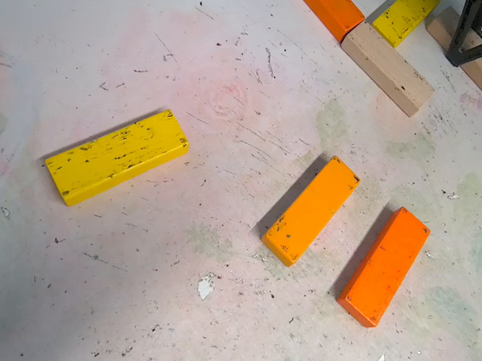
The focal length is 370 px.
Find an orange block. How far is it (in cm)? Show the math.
Position in the image: (382, 271)
Opposite edges: (354, 317), (416, 218)
Size in pixels = sqrt((416 - 354)**2 + (317 - 218)**2) = 117 px
True size ~ 8.9 cm
Depth = focal length * true size / size in pixels = 370 * 8.9 / 117 = 28.1 cm
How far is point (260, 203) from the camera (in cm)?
27.3
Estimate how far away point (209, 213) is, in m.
0.261
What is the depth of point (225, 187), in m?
0.269
